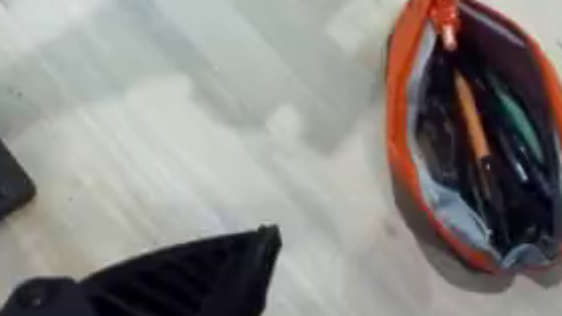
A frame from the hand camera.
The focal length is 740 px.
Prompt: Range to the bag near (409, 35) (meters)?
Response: 0.506 meters

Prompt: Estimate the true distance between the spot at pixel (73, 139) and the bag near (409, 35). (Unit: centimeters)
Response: 25.7 centimeters

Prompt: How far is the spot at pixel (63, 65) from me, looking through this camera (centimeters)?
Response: 60.9 centimeters

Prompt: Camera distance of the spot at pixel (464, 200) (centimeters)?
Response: 48.2 centimeters

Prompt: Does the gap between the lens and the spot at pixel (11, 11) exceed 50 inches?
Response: no

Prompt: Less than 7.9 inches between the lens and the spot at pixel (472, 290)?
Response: no

